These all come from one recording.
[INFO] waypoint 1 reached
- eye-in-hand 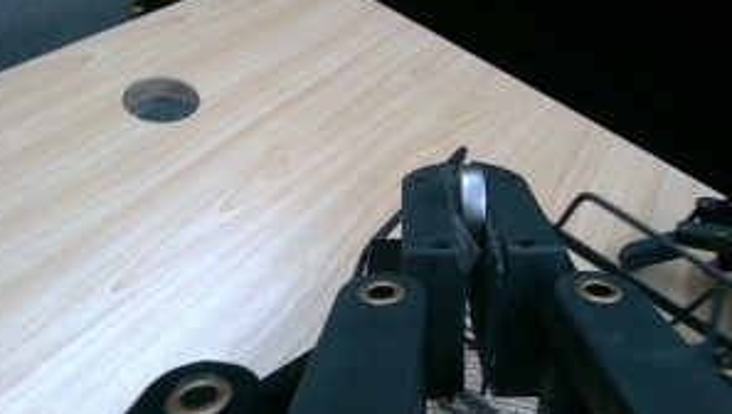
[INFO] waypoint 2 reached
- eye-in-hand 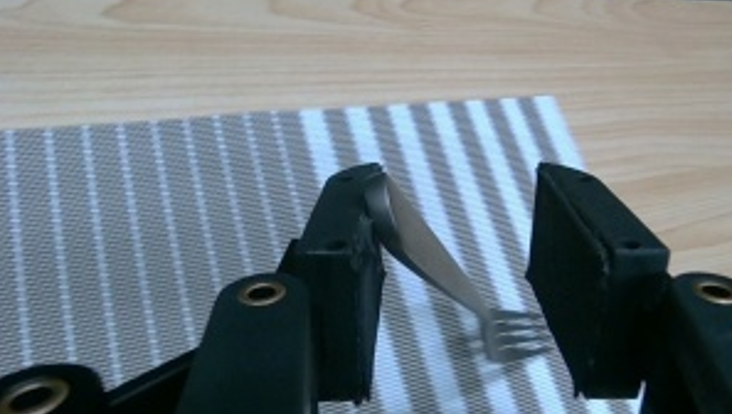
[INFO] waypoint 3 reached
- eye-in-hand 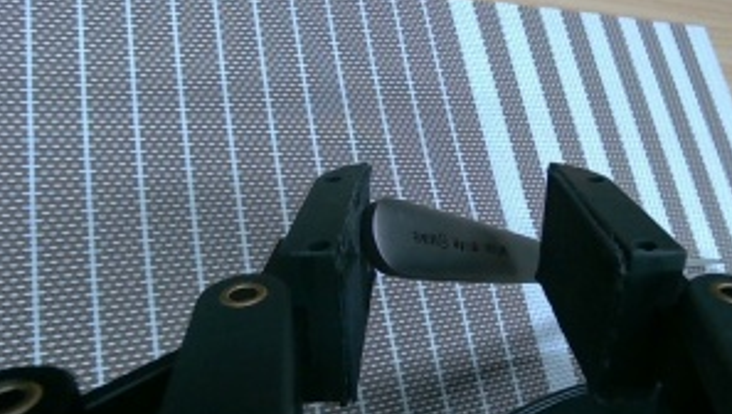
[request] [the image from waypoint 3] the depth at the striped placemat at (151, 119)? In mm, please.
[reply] 166 mm
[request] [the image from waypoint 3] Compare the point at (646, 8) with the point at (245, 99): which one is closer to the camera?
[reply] The point at (245, 99)
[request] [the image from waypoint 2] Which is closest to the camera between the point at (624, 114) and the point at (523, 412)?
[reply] The point at (523, 412)
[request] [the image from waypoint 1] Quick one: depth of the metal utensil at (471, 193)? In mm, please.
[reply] 102 mm
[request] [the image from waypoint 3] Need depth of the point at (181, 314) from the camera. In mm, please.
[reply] 148 mm
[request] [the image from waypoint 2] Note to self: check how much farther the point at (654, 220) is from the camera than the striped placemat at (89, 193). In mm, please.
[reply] 63 mm
